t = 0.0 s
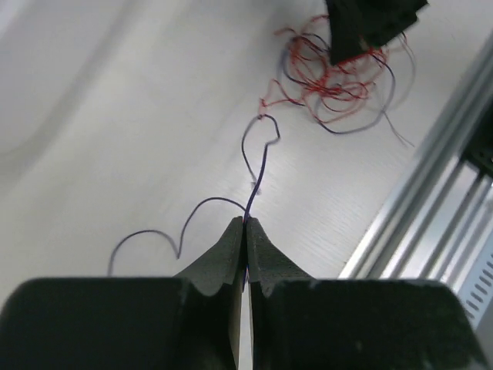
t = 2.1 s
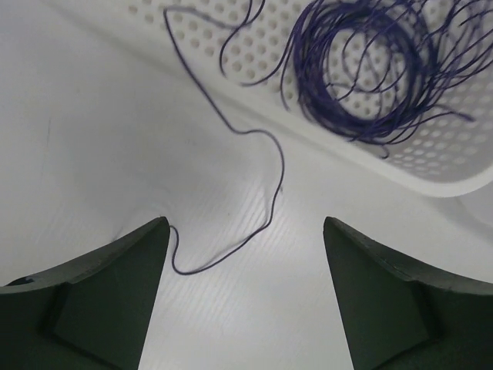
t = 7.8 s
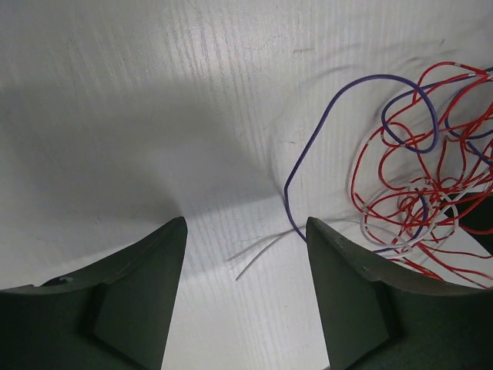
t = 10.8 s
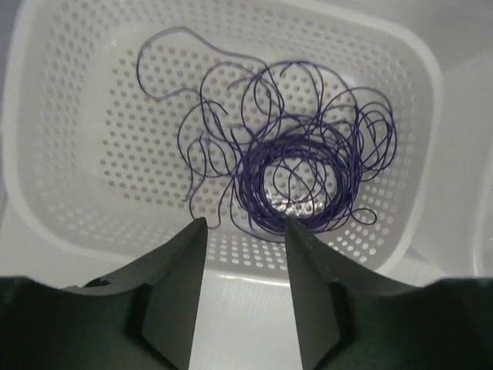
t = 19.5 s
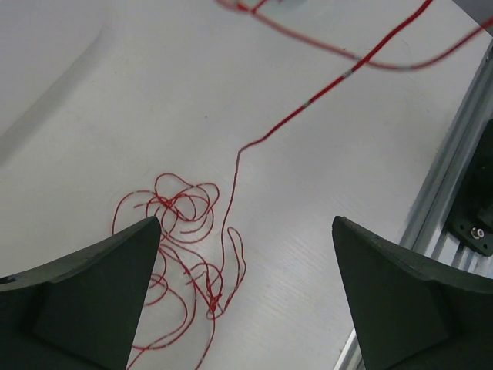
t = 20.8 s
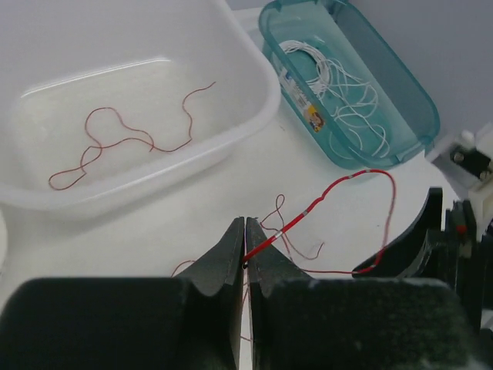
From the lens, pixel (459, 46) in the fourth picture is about 33 cm away.
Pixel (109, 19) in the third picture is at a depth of 11 cm.
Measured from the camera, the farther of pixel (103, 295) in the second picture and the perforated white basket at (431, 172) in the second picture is the perforated white basket at (431, 172) in the second picture.
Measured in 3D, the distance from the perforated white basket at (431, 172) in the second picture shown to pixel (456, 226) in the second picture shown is 14 cm.
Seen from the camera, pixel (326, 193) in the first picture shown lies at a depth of 35 cm.
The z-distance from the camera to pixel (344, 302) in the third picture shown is 9 cm.
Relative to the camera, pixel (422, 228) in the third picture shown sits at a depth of 22 cm.
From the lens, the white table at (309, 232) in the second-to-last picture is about 33 cm away.
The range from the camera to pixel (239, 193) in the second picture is 26 cm.
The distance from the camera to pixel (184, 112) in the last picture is 50 cm.
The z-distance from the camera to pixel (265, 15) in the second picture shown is 24 cm.
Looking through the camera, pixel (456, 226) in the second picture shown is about 31 cm away.
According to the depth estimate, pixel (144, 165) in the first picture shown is 34 cm from the camera.
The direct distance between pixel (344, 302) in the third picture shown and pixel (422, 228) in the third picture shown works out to 16 cm.
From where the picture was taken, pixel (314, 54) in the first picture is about 37 cm away.
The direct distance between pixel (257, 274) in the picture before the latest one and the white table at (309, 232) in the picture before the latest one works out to 7 cm.
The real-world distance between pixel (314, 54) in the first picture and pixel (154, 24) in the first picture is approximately 20 cm.
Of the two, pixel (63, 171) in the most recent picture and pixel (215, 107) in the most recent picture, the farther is pixel (215, 107) in the most recent picture.
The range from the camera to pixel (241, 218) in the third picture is 16 cm.
